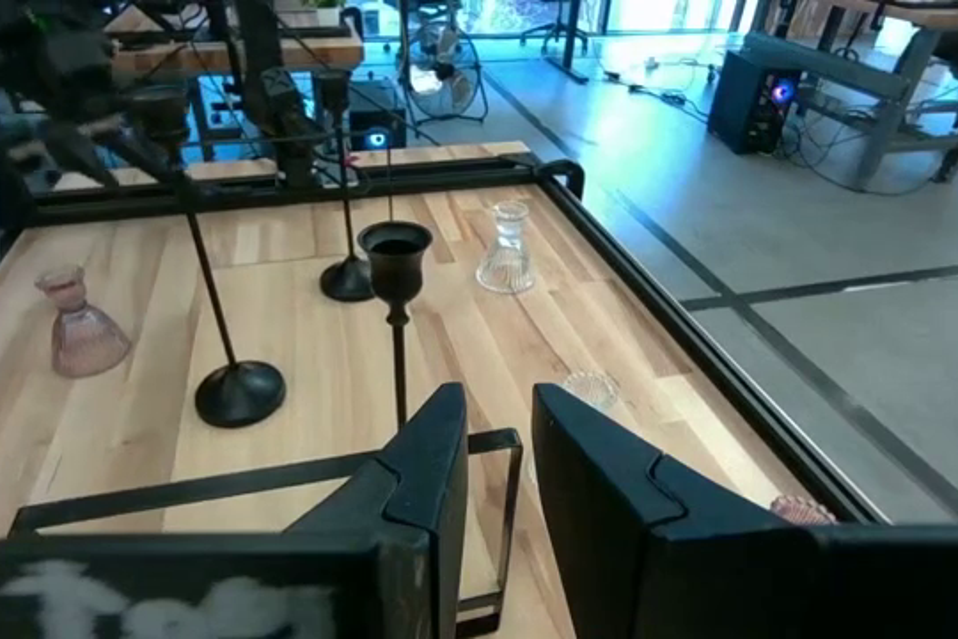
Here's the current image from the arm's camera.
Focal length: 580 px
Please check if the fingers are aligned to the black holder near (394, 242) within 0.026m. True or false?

false

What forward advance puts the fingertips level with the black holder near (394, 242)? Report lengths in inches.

approximately 6.5in

